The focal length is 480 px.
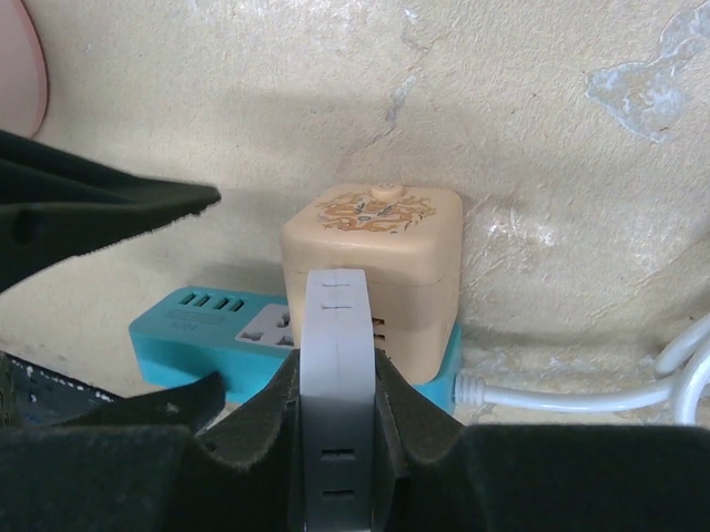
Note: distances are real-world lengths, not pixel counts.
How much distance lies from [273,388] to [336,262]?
0.211 feet

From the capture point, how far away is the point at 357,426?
0.106 m

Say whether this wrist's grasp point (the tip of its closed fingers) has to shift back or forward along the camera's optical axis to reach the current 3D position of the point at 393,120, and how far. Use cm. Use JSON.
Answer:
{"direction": "forward", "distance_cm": 4.2}

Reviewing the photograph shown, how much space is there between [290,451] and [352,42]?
0.519 ft

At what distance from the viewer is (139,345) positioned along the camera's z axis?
0.746ft

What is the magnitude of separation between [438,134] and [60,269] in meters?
0.258

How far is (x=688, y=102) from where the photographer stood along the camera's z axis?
15.5cm

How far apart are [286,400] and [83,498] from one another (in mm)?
66

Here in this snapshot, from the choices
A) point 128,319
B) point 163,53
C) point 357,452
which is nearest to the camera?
point 357,452

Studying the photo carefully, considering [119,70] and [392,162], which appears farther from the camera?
[119,70]

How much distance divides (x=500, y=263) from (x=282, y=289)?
0.109 m

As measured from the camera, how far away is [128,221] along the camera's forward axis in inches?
5.28

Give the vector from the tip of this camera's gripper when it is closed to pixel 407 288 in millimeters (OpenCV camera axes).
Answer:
(22, -21, 9)

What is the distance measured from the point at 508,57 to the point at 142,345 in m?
0.198

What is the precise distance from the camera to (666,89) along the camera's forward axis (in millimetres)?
155

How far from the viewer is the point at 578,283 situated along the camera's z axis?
0.634ft

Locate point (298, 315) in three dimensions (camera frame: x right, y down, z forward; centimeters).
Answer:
(-2.1, 1.8, 17.6)

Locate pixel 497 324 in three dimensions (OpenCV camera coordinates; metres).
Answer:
(0.063, 0.026, 0.214)

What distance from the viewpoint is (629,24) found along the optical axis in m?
0.151

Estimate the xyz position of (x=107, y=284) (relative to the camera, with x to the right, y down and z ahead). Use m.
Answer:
(-0.154, 0.011, 0.295)

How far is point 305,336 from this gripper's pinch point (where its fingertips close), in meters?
0.036

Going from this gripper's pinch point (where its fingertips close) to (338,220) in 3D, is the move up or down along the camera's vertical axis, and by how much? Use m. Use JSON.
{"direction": "up", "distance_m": 0.044}

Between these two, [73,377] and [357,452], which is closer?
[357,452]

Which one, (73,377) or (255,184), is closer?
(255,184)

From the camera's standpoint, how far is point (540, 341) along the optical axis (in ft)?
0.692

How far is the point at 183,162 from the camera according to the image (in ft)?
0.763

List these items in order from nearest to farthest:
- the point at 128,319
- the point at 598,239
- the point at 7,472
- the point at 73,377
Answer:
the point at 7,472 → the point at 598,239 → the point at 128,319 → the point at 73,377
